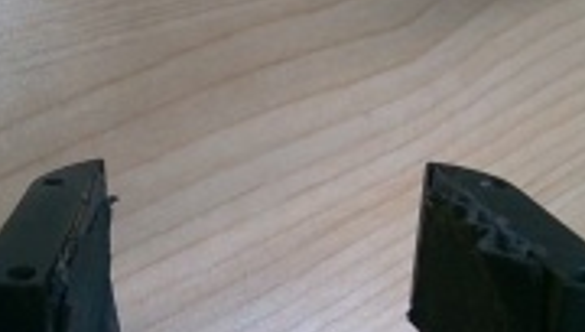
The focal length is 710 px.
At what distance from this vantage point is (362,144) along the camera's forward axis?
0.564 ft

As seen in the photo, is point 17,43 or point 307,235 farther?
point 307,235

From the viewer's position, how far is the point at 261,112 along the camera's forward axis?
154mm

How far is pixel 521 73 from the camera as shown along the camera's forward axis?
0.688 ft

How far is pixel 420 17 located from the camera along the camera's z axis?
0.18m

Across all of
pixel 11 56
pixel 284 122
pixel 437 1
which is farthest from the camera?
pixel 437 1

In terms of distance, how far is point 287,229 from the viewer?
0.518 feet

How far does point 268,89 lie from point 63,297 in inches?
3.51

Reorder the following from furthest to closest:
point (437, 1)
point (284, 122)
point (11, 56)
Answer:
point (437, 1) > point (284, 122) > point (11, 56)

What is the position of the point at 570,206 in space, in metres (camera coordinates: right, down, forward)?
(0.082, 0.013, 0.223)

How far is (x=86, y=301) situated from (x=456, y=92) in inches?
5.26

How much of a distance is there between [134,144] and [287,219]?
0.132 ft

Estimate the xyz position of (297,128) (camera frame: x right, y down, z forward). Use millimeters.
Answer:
(1, -8, 160)

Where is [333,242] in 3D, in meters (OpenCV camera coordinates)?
(0.009, 0.018, 0.166)

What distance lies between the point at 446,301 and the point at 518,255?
0.056 ft

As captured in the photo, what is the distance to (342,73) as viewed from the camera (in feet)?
0.55

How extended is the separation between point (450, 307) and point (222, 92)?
0.07 meters

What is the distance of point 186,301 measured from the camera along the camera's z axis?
141mm

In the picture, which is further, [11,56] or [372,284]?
[372,284]

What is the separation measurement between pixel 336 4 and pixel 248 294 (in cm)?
7.0

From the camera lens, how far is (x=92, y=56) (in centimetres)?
13.1

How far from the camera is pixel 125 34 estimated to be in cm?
13.5

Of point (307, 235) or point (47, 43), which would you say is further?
point (307, 235)
